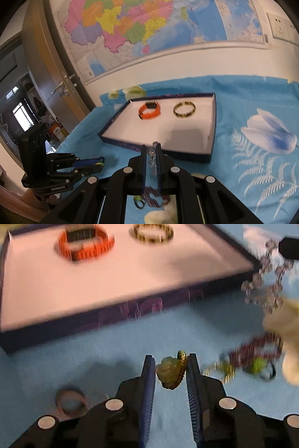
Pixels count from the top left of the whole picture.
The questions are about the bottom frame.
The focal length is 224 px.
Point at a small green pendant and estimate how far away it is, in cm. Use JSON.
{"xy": [172, 375], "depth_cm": 12.2}
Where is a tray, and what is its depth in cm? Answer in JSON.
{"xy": [127, 303], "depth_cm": 18.3}
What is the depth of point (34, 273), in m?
0.225
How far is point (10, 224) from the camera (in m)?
0.284
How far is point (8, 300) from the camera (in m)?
0.189
